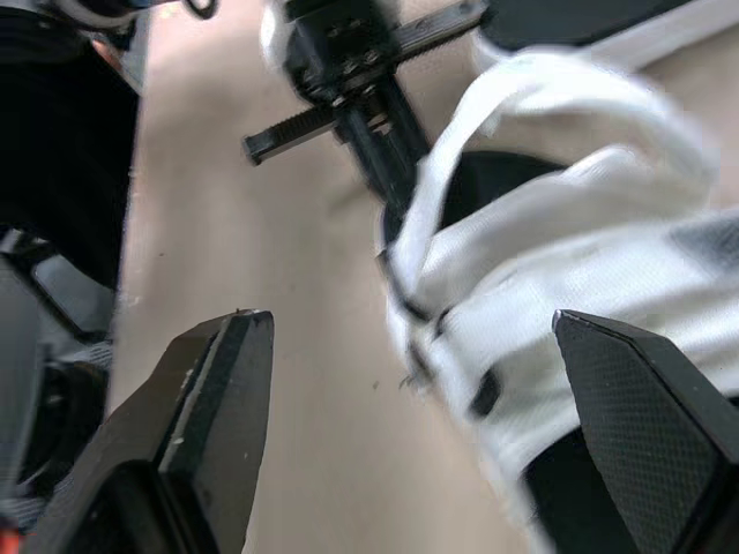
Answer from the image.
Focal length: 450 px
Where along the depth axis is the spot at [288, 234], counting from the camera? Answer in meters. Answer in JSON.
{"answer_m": 0.250}
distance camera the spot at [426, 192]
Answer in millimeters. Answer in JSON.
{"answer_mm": 158}
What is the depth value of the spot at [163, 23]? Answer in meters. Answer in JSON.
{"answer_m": 0.382}
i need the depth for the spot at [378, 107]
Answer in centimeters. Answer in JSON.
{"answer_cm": 19.1}
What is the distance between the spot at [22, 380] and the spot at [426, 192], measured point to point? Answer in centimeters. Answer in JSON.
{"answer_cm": 24.7}
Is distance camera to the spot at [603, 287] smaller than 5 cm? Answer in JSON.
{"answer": false}
